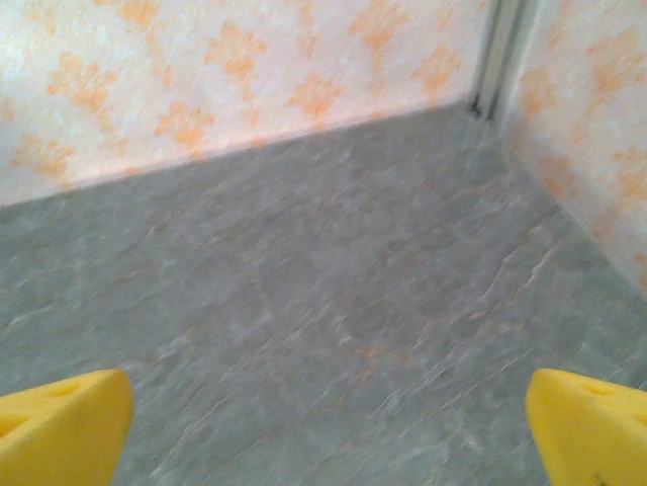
From where this photo was taken, how far away is the point at (425, 195) in m?
About 0.37 m.
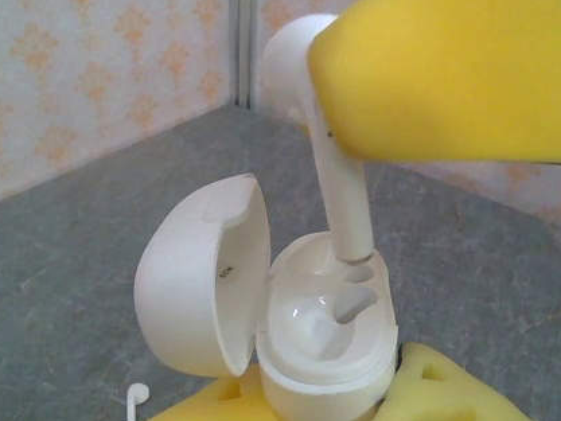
From where this photo was taken, how far away is the point at (302, 164) in m?
About 0.75 m.
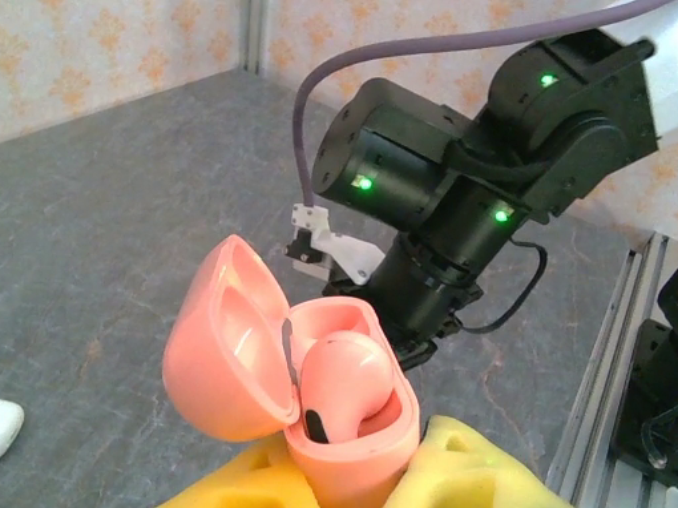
From where this photo was taken, how far away is the point at (504, 152) in m?
About 0.28 m.
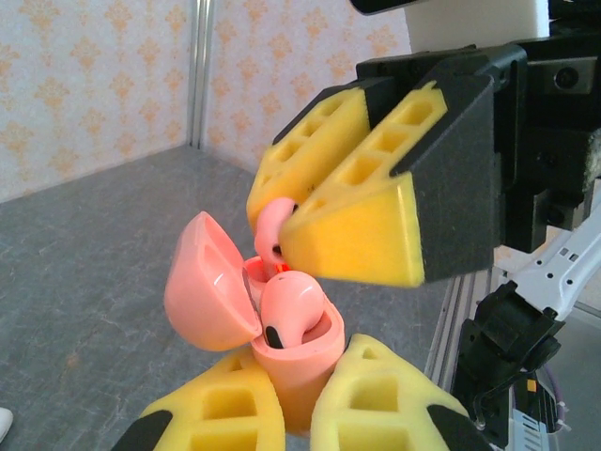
From where this photo was taken, how far away is the point at (100, 343) in m?
About 0.43 m.
